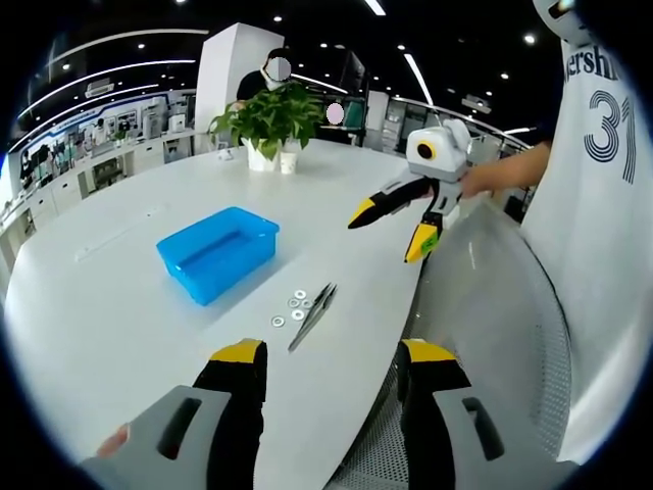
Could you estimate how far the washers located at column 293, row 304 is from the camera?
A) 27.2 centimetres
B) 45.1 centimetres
A)
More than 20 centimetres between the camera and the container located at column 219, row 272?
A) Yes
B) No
A)
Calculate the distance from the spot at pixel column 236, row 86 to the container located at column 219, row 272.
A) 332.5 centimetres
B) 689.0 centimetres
A)
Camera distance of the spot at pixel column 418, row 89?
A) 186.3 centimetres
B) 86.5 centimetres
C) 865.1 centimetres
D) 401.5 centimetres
D)
